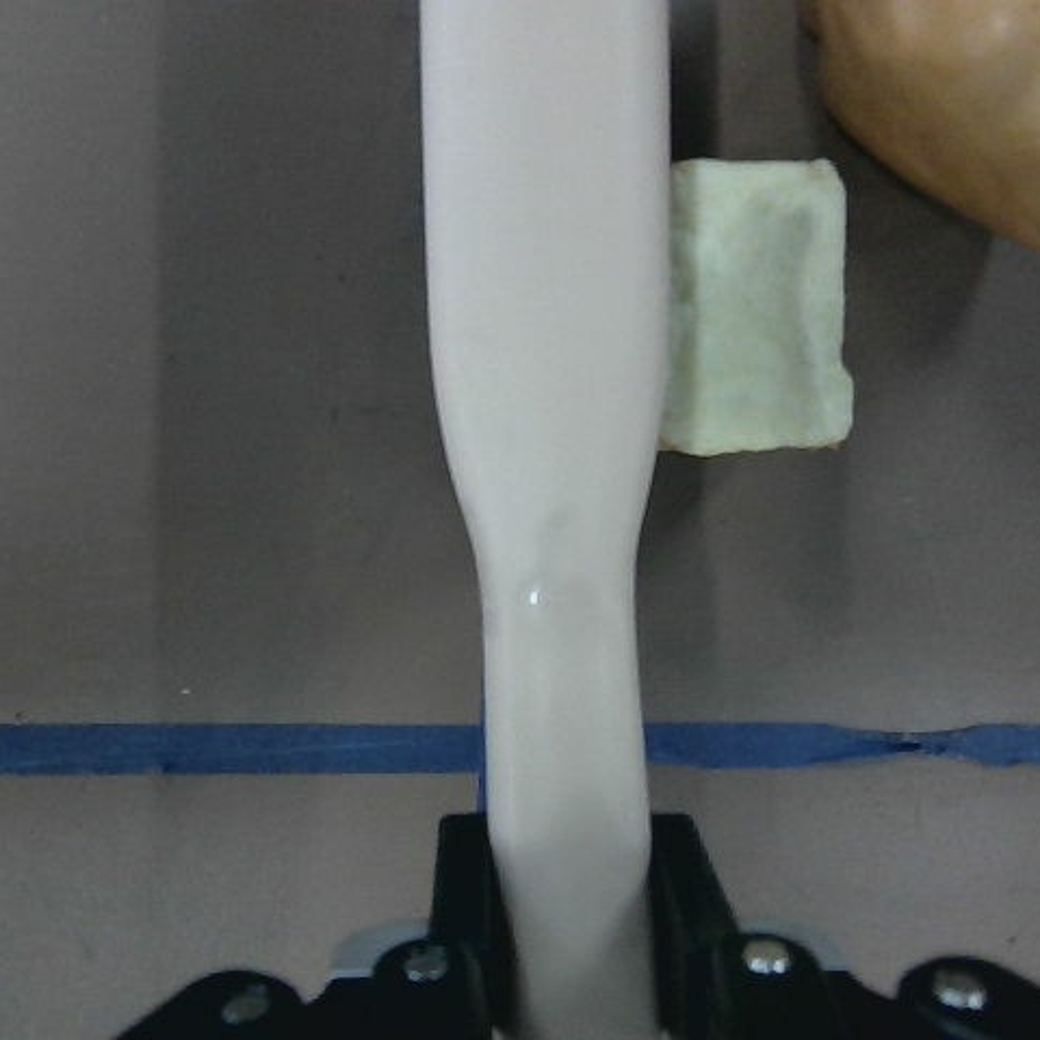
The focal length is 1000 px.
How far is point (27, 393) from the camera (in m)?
0.196
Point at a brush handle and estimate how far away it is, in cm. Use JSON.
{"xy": [547, 92], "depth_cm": 14.7}
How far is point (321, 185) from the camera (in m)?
0.203
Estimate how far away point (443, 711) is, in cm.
20.9
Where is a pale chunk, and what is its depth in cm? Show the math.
Location: (757, 378)
Edges: (757, 163), (757, 449)
Span in the image = 449 - 163 = 286 px
Real span ≈ 5.1 cm
Distance = focal length * real span / span in the image = 1000 * 5.1 / 286 = 17.8 cm
